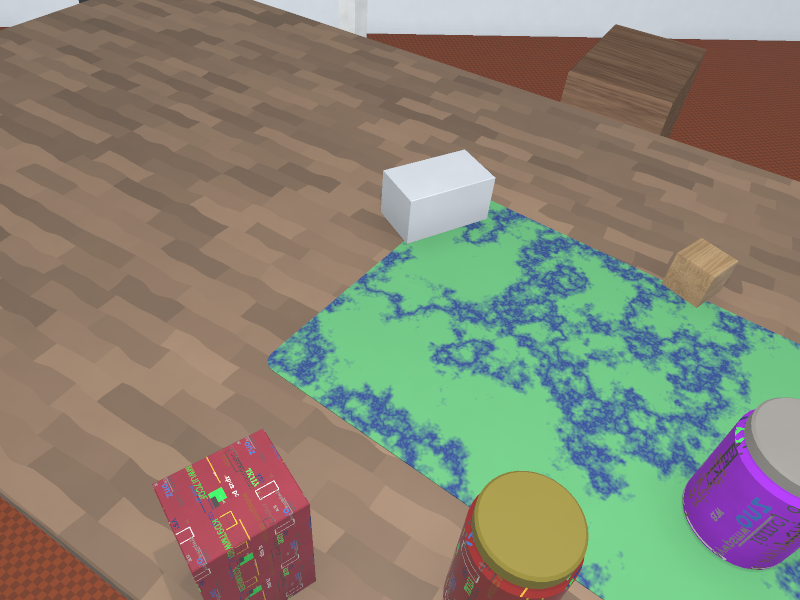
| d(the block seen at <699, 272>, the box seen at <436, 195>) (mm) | 310 |
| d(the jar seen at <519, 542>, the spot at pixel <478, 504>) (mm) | 32 |
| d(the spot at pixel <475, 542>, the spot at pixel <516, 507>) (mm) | 33 |
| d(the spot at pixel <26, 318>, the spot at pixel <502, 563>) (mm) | 544 |
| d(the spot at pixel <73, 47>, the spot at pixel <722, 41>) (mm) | 3338 |
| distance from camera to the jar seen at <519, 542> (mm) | 360 |
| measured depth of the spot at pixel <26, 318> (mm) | 635 |
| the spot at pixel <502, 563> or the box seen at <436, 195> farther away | box seen at <436, 195> |
